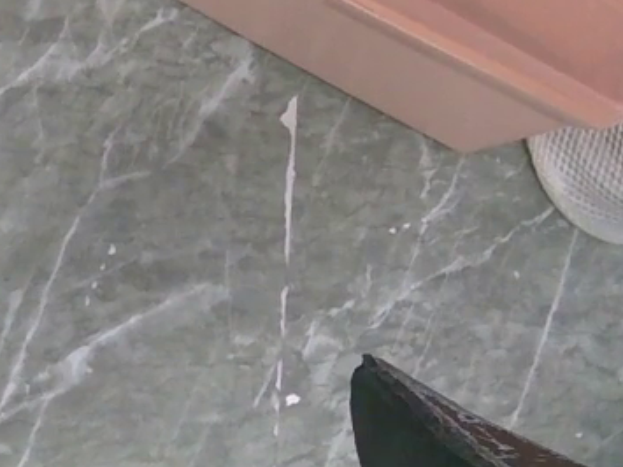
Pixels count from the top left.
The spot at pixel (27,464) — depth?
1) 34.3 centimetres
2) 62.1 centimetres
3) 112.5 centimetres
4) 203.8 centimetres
1
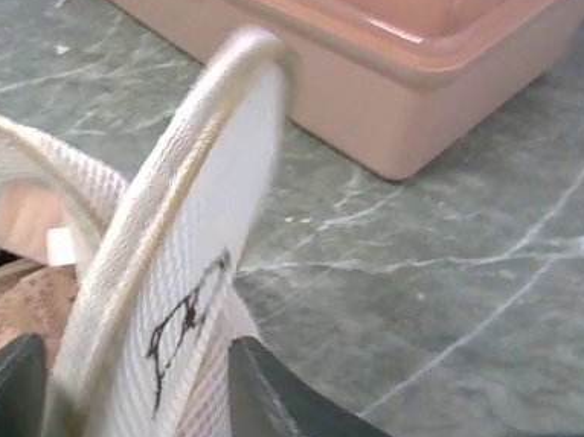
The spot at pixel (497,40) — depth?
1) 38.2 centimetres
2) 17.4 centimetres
1
